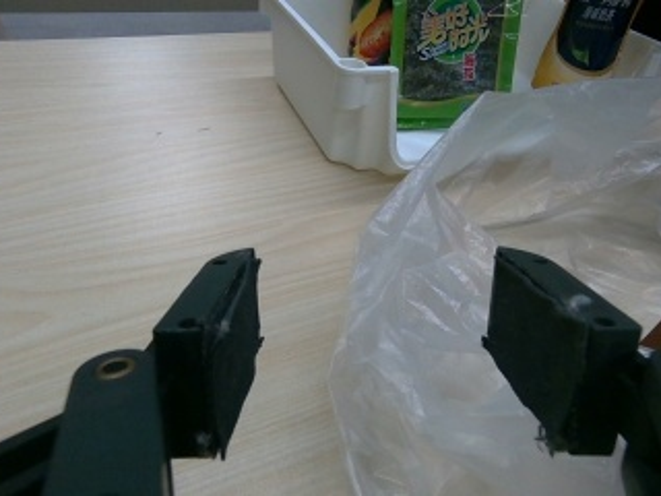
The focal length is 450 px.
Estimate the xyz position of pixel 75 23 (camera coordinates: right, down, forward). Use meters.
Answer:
(-0.805, -0.709, 1.415)

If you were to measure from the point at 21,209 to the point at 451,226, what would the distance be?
24.0 cm

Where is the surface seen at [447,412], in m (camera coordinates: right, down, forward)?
(0.037, 0.052, 0.141)

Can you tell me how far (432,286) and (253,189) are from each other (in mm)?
173

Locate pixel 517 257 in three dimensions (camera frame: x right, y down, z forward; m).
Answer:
(0.041, 0.002, 0.096)

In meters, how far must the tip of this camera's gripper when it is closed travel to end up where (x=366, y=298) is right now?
0.037

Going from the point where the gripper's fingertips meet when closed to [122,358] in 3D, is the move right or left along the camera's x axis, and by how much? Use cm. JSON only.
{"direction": "left", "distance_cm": 4.4}

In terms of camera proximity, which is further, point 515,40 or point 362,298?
point 515,40

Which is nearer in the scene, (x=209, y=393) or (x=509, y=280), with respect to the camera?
(x=209, y=393)

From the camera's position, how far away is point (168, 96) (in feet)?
1.242

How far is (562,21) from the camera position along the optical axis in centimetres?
34.6

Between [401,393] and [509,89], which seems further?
[509,89]

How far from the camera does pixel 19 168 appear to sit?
0.286 m

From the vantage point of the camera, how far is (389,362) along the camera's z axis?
144 millimetres

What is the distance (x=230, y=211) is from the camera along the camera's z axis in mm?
277

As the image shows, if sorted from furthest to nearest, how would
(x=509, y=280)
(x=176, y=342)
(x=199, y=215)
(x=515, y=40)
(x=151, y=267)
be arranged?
(x=515, y=40) > (x=199, y=215) > (x=151, y=267) > (x=509, y=280) > (x=176, y=342)

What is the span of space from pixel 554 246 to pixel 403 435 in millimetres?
188

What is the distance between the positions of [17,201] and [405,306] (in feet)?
0.795

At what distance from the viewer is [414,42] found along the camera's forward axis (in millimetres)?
343

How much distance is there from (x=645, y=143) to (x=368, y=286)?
23.0 centimetres

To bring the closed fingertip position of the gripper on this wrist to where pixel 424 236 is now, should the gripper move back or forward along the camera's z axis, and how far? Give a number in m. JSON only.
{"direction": "forward", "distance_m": 0.055}

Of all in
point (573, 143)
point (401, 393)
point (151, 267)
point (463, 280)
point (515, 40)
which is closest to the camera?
point (401, 393)

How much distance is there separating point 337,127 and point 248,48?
243mm

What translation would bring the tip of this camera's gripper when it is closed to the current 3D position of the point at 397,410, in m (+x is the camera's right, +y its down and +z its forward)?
(0.009, 0.045, 0.029)

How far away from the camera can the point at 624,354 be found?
0.070 metres

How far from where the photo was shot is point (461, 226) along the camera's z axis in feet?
0.591

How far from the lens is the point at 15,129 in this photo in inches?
12.51
